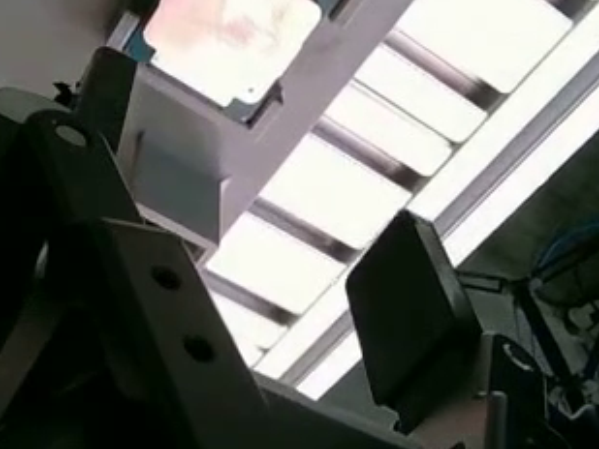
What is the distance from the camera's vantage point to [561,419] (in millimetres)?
115

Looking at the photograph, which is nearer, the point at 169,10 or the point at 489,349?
the point at 489,349

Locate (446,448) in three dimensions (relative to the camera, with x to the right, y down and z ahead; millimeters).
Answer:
(19, 29, 104)

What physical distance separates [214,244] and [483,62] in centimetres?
11.0

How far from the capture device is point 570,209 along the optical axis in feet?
4.43

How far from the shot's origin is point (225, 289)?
0.31 m

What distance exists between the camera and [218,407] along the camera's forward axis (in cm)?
7.3

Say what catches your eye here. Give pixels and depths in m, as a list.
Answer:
- cpu [227,14]: 0.224 m

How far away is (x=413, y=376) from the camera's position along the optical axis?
0.13 metres

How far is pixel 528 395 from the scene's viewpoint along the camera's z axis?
4.36 inches

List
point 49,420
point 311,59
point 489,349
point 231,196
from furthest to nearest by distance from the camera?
1. point 231,196
2. point 311,59
3. point 489,349
4. point 49,420

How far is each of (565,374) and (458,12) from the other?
925 millimetres

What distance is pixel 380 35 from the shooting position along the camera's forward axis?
0.25m

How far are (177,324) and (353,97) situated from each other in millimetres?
198

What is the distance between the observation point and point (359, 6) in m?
0.24

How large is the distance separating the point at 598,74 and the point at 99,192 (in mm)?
219

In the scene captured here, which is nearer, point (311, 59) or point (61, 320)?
point (61, 320)

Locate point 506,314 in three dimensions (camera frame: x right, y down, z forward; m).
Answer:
(0.340, 0.149, 1.331)
